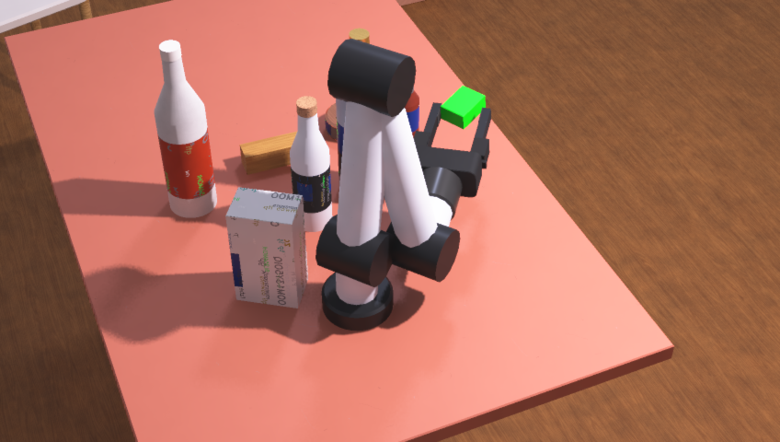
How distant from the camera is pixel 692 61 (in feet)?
11.174

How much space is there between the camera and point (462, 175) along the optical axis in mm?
1710

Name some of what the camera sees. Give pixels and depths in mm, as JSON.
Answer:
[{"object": "bottle", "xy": [311, 167], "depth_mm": 1728}]

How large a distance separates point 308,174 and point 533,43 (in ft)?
6.164

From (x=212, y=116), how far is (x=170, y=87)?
340mm

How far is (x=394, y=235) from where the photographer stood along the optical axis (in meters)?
1.625

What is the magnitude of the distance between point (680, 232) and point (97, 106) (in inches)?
58.95

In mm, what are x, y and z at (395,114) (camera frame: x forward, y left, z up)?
(1473, -6, 135)

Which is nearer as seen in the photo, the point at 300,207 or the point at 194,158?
the point at 300,207

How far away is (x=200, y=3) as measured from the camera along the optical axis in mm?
2307

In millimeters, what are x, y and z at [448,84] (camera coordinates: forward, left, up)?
(2106, -106, 249)

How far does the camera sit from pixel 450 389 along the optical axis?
158.6 cm

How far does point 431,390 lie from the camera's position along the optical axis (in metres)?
1.584

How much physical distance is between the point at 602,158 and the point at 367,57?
173.5 centimetres

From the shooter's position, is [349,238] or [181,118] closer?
[349,238]

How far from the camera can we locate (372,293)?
1653 millimetres

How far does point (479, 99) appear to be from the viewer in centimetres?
182.3
